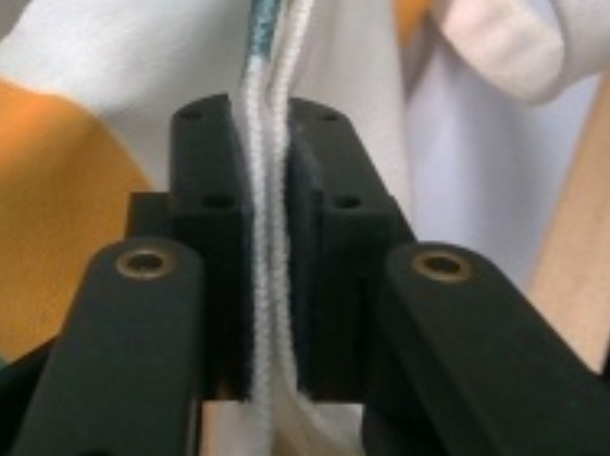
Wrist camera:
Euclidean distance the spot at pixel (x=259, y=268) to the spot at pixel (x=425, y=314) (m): 0.03
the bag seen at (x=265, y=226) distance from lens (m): 0.10
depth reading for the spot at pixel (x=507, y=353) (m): 0.07
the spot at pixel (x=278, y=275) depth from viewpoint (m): 0.09
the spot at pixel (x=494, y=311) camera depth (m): 0.07
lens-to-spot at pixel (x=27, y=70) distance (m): 0.16
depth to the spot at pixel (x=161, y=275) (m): 0.08
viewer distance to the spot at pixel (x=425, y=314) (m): 0.07
